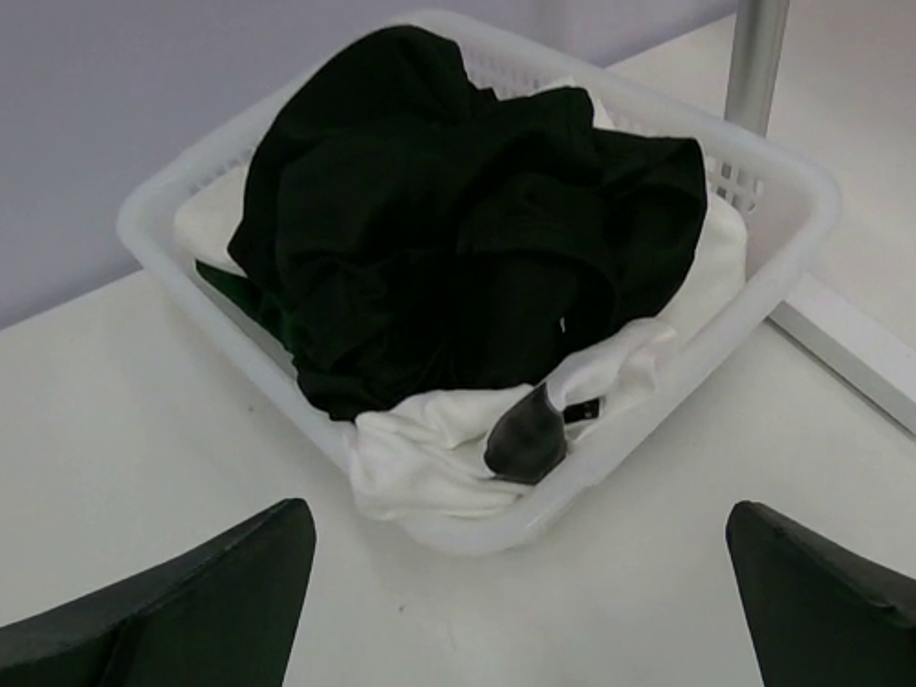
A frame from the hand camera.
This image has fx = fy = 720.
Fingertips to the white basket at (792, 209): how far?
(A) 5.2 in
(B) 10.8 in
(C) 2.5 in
(B) 10.8 in
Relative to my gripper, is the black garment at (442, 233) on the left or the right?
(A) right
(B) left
(B) left
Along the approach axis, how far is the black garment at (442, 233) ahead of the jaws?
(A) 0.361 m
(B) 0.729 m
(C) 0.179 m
(C) 0.179 m
